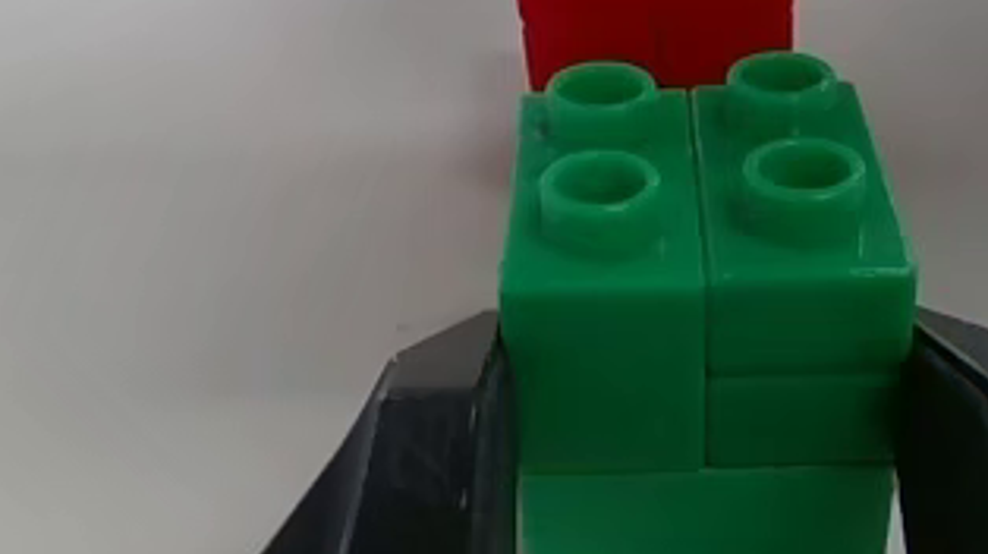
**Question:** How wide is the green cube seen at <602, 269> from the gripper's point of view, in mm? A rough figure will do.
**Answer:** 15 millimeters.

